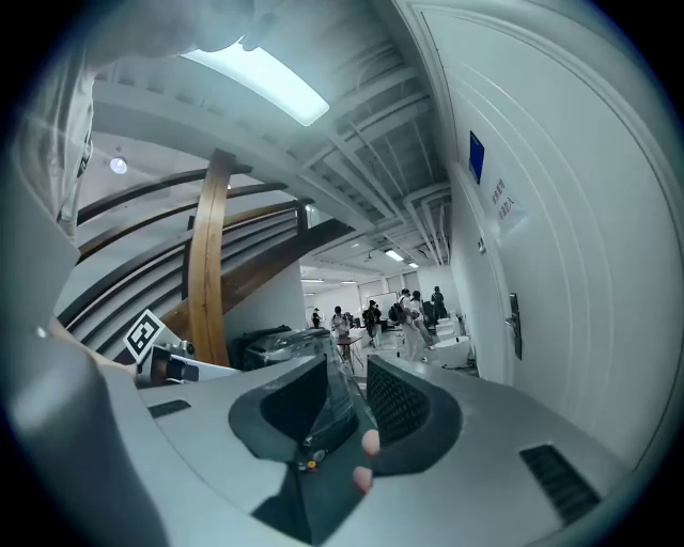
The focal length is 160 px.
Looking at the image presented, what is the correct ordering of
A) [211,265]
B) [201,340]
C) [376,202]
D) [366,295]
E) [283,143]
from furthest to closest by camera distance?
[366,295] > [376,202] > [283,143] > [211,265] > [201,340]

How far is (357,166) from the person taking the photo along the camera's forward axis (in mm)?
1124

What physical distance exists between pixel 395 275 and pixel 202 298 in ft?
16.005

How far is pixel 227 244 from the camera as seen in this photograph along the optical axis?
2.006m

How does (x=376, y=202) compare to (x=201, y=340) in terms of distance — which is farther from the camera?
(x=376, y=202)

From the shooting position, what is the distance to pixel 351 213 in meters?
1.938

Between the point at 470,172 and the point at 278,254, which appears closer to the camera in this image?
the point at 470,172

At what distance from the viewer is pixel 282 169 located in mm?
1096

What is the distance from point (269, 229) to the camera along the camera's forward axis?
269.5 centimetres

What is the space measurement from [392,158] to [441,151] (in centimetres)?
50.2

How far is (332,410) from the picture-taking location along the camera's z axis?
114.7 centimetres

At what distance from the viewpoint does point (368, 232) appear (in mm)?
2552

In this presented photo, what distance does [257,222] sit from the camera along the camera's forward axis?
98.09 inches

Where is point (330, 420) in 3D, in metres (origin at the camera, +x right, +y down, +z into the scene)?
(-0.117, 1.206, 1.092)

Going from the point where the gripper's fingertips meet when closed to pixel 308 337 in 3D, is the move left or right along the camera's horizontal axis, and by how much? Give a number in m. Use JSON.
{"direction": "left", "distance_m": 0.279}

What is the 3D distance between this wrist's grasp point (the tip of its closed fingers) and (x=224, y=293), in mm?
989

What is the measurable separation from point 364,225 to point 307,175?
1.242m

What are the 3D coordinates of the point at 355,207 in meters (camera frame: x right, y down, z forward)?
(0.137, -0.889, 1.974)

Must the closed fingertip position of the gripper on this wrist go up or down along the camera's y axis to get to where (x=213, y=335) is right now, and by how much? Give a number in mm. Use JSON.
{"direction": "down", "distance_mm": 219}

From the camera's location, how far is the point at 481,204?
0.724 m

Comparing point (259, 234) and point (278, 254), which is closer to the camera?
point (278, 254)

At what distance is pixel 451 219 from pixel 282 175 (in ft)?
7.550

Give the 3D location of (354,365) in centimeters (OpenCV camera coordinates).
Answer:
(23.2, 215.5, 362.1)

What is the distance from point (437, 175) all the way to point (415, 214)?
58.8cm

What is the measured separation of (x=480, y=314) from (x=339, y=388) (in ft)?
5.746

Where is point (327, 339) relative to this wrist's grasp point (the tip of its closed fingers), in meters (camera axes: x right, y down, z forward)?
(-0.144, 0.495, 1.256)

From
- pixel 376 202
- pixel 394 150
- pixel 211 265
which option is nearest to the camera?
pixel 211 265
